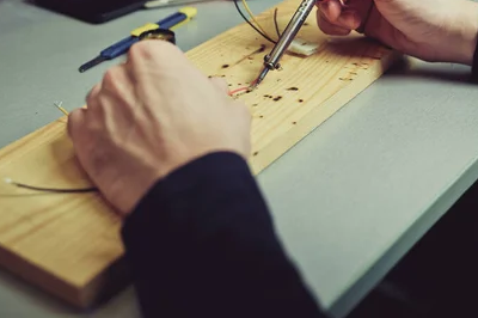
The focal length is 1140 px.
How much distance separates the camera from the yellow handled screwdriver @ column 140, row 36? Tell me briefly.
Roughly 131 cm.
